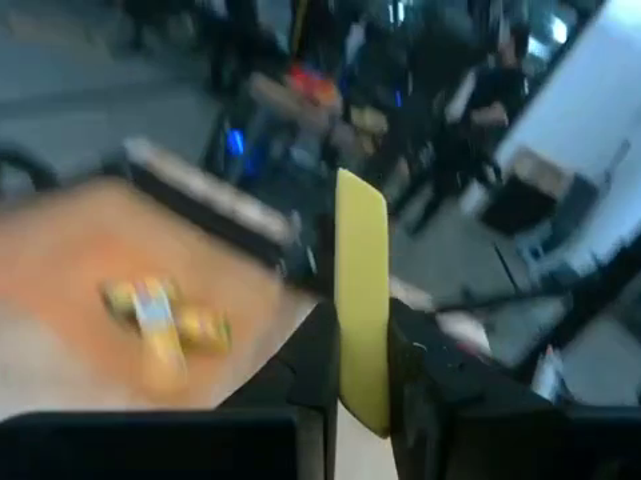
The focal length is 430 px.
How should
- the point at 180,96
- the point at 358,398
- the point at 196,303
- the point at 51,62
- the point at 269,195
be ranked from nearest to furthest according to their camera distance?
the point at 358,398 < the point at 196,303 < the point at 269,195 < the point at 51,62 < the point at 180,96

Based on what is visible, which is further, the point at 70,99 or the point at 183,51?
the point at 183,51

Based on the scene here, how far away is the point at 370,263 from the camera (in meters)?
0.10

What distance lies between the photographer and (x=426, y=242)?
146.24 inches

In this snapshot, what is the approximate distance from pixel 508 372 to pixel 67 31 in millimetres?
4700

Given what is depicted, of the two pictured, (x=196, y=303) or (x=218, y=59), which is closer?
(x=196, y=303)

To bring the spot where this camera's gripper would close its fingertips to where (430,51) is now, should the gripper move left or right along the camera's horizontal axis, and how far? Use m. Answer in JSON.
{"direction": "right", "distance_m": 0.126}

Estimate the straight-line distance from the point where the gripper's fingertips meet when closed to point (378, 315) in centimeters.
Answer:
1.4

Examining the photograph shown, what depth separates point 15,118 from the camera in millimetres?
2355

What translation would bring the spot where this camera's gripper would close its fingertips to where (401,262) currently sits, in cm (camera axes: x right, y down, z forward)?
(56.9, 13.9, 299.7)

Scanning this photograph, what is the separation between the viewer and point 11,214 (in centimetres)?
41.0

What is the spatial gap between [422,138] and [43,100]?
2.88 m

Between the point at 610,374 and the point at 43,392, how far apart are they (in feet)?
12.51

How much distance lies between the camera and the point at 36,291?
0.42 m

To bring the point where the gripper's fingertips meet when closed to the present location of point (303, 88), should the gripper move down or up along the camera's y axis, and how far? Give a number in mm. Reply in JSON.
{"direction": "up", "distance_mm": 774}

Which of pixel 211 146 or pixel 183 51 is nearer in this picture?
pixel 211 146

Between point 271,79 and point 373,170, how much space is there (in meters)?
1.60

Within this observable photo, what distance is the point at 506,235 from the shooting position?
4.75 m

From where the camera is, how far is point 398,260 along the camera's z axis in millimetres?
3118

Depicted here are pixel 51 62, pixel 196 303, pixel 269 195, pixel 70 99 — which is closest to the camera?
pixel 196 303

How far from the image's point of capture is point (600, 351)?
135.09 inches

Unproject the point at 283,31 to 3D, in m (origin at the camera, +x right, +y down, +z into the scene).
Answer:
(-0.338, -1.924, 3.984)

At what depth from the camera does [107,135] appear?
105.04 inches

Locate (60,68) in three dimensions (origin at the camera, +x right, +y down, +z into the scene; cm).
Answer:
(-192.5, -127.1, 318.6)

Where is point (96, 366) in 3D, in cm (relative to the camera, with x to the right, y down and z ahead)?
(-20.6, 11.6, 39.4)

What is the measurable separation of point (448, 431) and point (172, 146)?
317.2cm

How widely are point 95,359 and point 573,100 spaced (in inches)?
192.87
